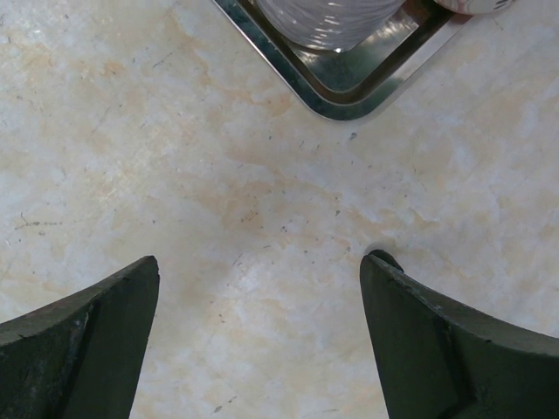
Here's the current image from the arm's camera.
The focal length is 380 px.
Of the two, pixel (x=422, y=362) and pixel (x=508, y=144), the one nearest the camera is pixel (x=422, y=362).
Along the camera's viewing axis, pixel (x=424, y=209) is 290 mm out.
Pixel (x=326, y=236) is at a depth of 285 mm.
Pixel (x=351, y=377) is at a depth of 310 mm.
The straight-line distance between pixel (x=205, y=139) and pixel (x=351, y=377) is 223 mm.
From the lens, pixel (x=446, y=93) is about 276 mm away.
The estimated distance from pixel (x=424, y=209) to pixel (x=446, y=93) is 85 mm.
